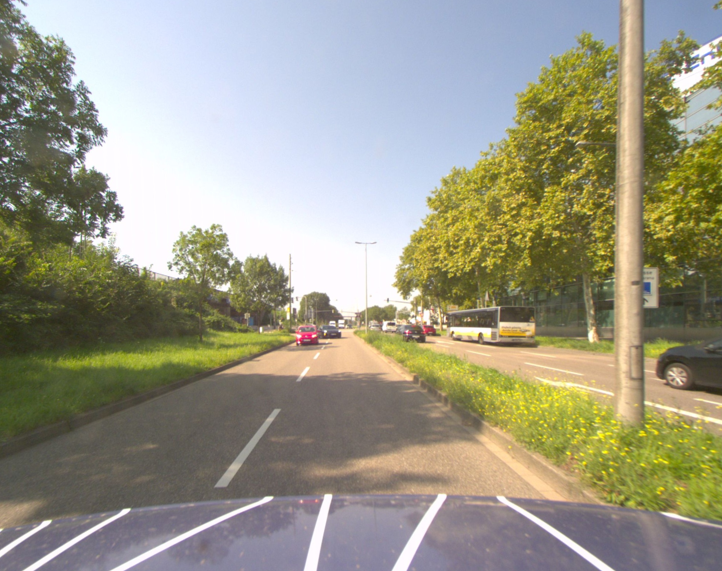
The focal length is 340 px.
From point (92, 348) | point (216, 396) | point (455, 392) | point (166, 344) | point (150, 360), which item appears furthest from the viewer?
point (166, 344)

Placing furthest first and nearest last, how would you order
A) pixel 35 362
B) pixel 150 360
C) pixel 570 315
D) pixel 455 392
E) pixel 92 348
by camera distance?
pixel 570 315 > pixel 92 348 > pixel 150 360 > pixel 35 362 > pixel 455 392

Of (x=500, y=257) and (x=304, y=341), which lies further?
(x=304, y=341)

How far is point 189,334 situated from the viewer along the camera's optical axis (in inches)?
894

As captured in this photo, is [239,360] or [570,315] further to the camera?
[570,315]

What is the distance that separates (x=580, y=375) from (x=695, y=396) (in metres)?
2.97

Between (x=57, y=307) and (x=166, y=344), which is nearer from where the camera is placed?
(x=57, y=307)

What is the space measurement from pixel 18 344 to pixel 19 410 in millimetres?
6763

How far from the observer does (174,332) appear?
20.8m

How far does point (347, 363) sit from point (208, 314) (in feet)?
74.8

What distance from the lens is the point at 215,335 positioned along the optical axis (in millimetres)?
25379

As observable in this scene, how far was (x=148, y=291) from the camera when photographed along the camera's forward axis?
19891mm

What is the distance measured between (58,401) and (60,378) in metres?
2.77

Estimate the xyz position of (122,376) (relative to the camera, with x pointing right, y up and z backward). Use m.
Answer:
(-6.46, -2.43, -8.32)

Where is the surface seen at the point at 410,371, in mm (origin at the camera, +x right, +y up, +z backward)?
(1306, -2362, -9096)

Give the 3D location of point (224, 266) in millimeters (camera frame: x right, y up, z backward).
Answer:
(-8018, 1074, -19194)

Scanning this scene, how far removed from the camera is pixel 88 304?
13.0 metres

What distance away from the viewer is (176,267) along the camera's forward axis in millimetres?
20709

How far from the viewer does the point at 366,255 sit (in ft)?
122

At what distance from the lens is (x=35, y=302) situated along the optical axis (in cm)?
1124

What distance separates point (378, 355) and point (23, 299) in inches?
562

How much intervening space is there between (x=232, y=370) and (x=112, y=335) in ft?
24.9

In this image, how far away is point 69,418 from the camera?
4867 mm
